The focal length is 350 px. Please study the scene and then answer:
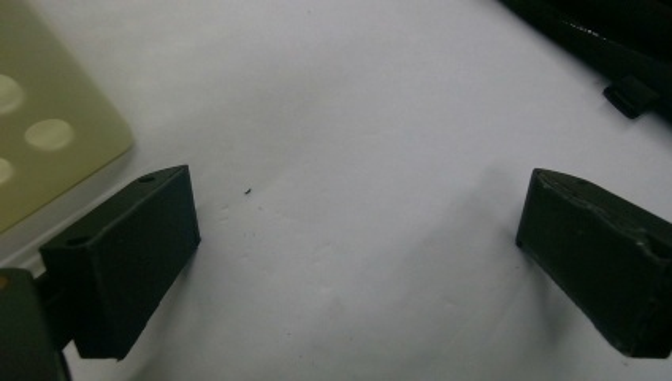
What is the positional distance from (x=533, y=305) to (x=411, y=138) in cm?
5.9

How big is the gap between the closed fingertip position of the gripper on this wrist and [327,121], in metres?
0.028

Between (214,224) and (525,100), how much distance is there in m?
0.112

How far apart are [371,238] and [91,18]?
0.134 metres

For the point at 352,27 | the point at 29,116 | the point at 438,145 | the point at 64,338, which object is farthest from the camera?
the point at 352,27

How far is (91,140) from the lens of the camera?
0.092 meters

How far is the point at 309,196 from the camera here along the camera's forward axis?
10.3cm

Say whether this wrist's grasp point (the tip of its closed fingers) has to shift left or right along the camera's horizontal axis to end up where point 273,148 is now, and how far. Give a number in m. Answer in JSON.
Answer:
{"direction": "left", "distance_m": 0.030}

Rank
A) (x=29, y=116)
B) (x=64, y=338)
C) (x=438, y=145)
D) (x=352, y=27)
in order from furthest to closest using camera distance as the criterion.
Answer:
(x=352, y=27)
(x=438, y=145)
(x=29, y=116)
(x=64, y=338)

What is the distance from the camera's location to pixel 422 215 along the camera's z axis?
0.334 ft

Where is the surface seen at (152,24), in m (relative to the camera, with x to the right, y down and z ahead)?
(-0.069, -0.063, 0.129)

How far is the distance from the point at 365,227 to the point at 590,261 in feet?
0.173

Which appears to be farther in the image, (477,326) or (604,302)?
(477,326)

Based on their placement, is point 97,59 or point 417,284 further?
point 97,59

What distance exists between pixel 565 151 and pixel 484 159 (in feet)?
0.093

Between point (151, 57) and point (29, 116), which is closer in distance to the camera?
point (29, 116)

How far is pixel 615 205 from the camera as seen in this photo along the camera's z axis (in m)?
0.069

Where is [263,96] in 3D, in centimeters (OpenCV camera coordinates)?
(-2.5, -3.2, 11.7)

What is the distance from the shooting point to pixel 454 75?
0.408 feet

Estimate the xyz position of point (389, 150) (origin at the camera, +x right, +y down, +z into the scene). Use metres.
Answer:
(0.017, -0.013, 0.110)

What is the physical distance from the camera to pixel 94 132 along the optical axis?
92mm

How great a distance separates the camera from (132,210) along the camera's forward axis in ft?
0.215

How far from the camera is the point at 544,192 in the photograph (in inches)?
3.13

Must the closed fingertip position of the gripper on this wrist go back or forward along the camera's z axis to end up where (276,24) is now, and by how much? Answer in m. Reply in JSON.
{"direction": "forward", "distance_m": 0.020}

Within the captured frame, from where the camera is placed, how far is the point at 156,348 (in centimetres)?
8.5

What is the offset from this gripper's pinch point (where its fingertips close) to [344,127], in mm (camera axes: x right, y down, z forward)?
(-7, -23, 2)

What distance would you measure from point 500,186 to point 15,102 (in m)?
0.125
